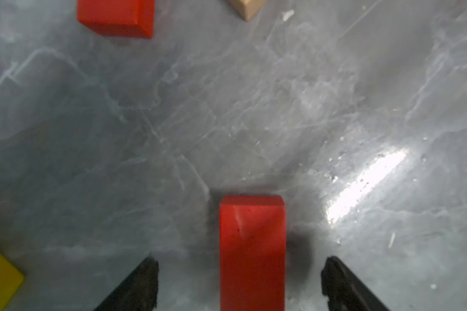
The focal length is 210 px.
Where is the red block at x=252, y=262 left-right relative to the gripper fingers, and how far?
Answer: right by 3 millimeters
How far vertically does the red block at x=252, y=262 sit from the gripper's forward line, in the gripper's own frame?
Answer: up by 4 millimeters
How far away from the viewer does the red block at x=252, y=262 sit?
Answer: around 93 millimeters
